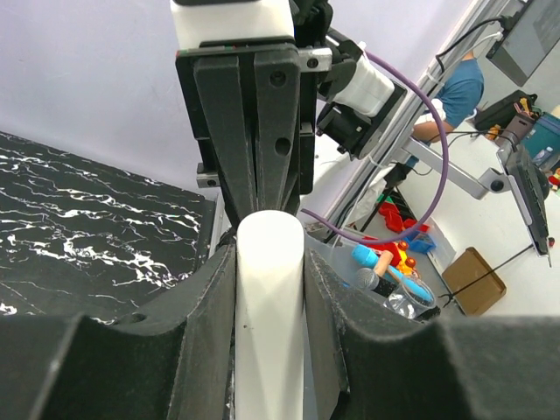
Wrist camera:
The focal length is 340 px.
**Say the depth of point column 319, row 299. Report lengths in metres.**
The distance from the camera to point column 319, row 299 is 0.09 metres.

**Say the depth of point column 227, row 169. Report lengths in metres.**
The distance from the camera to point column 227, row 169 is 0.18 metres.

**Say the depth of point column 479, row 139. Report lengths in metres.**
The distance from the camera to point column 479, row 139 is 2.63 metres.

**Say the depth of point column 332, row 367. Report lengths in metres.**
The distance from the camera to point column 332, row 367 is 0.07 metres.

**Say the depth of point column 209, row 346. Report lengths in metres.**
The distance from the camera to point column 209, row 346 is 0.08 metres.

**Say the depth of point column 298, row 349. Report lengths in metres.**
The distance from the camera to point column 298, row 349 is 0.14 metres.

